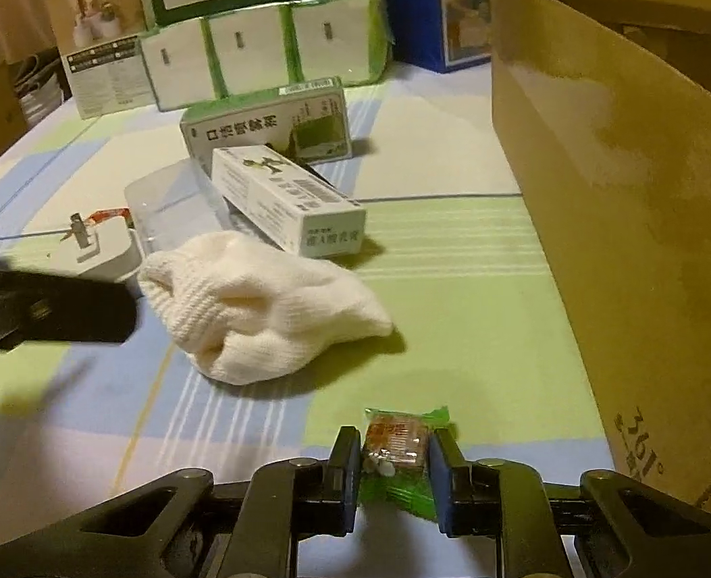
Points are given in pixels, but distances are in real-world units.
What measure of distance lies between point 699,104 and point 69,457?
259mm

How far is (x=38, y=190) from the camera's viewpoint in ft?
1.426

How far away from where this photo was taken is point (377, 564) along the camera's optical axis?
14.8 centimetres

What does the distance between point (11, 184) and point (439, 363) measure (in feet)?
1.685

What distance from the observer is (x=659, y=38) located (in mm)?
305

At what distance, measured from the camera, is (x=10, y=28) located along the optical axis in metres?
1.380

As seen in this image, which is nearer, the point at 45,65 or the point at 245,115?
the point at 245,115

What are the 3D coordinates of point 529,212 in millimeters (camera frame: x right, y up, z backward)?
(103, 47, -288)

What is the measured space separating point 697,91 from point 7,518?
286 millimetres

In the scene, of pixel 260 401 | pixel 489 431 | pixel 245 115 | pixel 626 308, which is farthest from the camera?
pixel 245 115

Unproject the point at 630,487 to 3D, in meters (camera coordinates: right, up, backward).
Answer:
(0.048, -0.035, -0.075)

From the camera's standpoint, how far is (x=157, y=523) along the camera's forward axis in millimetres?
68

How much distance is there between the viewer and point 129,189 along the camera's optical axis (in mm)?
386

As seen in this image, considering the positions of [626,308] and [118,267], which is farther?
[118,267]

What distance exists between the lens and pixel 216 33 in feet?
1.500

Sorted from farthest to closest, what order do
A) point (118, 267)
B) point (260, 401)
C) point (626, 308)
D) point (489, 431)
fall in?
point (118, 267) → point (260, 401) → point (489, 431) → point (626, 308)

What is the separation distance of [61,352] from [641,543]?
0.283m

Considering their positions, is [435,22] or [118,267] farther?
[435,22]

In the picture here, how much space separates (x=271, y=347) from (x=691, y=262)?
0.151 m

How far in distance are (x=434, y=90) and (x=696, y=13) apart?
0.832 feet

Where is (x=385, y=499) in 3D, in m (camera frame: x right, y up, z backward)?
(0.009, -0.071, -0.162)

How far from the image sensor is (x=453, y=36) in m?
0.467

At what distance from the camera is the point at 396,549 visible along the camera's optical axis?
15.1 cm
